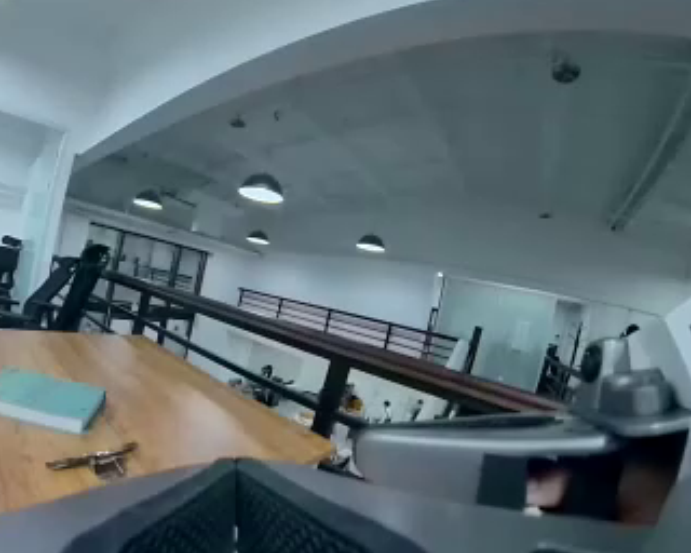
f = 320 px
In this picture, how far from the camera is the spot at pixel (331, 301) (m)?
About 6.480 meters from the camera.
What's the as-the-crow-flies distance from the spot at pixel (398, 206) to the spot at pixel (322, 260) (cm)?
My estimate is 176.0 centimeters.
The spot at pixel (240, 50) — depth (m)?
I'd say 1.408 meters.
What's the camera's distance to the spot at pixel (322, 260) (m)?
About 6.537 meters.
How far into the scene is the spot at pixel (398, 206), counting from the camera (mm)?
The camera is 5902 millimeters from the spot at pixel (398, 206).
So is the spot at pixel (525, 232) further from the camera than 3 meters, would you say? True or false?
true
